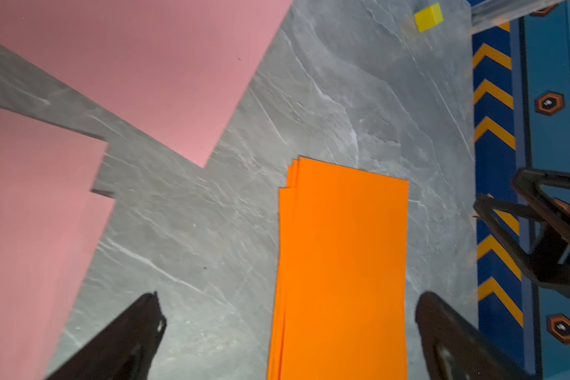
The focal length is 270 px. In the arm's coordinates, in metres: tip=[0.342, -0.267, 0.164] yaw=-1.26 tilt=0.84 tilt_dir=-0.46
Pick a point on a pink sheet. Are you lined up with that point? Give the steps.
Pink sheet: at (142, 7)
Where the gripper would land if it went straight down: (176, 240)
Offset right in the image ≈ -0.030 m
Offset up in the image ≈ 0.167 m
Image right, in the arm's axes = (cos(yaw), sin(yaw)) = (cos(-1.26), sin(-1.26)) = (0.306, -0.952)
Image up, in the arm's axes = (-sin(yaw), cos(yaw)) = (0.952, 0.306)
Move = offset right × image right + offset up × image up = -0.030 × (0.306, -0.952) + 0.167 × (0.952, 0.306) = (0.150, 0.080) m
New position = tip + move = (0.342, -0.267) + (0.150, 0.080) = (0.492, -0.187) m
Length of the move = √(0.150² + 0.080²) = 0.170 m
Lined up (within 0.02 m)? 0.170 ≥ 0.02, so no
